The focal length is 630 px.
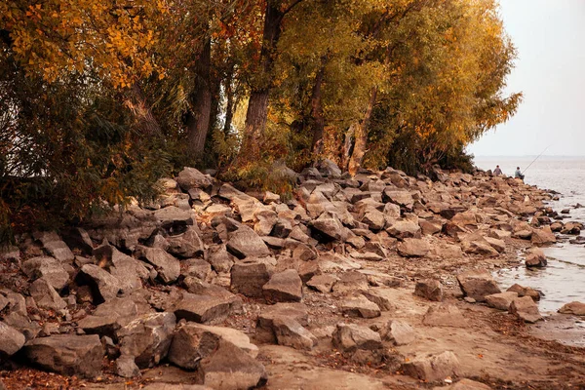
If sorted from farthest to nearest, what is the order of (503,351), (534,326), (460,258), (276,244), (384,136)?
(384,136) → (460,258) → (276,244) → (534,326) → (503,351)

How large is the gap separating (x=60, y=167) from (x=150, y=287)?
2.69 m

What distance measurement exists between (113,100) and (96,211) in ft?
7.79

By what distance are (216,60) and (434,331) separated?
13.7 metres

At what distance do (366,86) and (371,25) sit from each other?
15.9ft

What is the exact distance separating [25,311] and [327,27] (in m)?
16.3

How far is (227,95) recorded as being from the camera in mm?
22875

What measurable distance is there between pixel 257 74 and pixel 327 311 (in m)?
11.8

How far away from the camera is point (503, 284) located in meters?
15.7

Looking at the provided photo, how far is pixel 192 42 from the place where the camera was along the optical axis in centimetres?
1866

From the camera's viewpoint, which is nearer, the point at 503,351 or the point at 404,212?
the point at 503,351

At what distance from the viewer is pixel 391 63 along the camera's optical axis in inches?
1272

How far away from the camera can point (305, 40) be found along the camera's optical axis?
870 inches

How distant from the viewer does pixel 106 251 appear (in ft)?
37.9

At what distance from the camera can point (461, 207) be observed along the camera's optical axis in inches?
1121

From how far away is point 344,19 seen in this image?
22766 millimetres

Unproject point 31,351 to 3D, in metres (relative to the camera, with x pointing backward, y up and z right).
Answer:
(-7.79, -1.94, -3.23)

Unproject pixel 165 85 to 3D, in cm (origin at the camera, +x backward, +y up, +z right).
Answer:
(-1941, 339, -393)

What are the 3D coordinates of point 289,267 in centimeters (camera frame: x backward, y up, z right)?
(-1393, -161, -8)

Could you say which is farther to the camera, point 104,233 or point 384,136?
point 384,136

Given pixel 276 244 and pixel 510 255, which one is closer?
pixel 276 244

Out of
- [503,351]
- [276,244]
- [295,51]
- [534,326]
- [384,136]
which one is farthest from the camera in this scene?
[384,136]

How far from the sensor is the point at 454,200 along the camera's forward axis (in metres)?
34.8
